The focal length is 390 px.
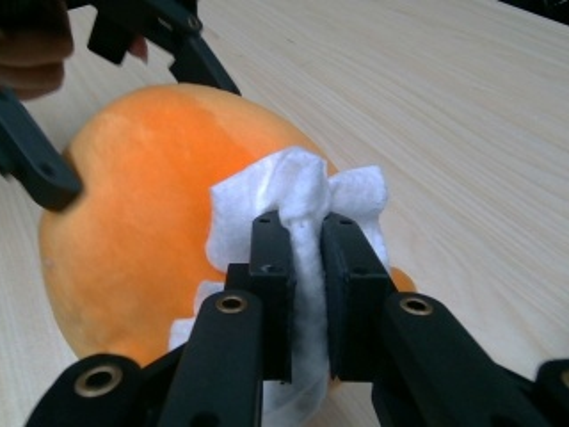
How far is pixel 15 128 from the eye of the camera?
0.110 meters

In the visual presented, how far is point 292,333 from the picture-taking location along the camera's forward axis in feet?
0.284

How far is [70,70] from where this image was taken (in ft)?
1.183

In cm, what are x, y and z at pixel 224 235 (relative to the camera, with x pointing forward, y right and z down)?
(9.9, -1.5, 0.6)

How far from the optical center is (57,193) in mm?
118

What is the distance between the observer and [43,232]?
13.3 cm

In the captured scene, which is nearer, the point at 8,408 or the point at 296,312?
the point at 296,312

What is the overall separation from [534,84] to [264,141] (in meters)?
0.342

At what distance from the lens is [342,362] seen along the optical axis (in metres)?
0.077

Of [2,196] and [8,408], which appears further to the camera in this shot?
[2,196]

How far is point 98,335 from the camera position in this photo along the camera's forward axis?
0.355ft

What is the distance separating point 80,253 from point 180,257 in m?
0.030

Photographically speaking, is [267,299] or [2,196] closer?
[267,299]

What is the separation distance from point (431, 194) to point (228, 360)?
238 millimetres

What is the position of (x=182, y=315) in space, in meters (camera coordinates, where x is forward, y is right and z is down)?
(0.103, -0.028, 0.028)

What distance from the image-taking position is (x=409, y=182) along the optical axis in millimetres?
272

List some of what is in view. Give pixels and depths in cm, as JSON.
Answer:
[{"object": "orange plush ball", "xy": [143, 205], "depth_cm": 10.5}]

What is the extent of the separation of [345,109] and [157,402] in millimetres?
298
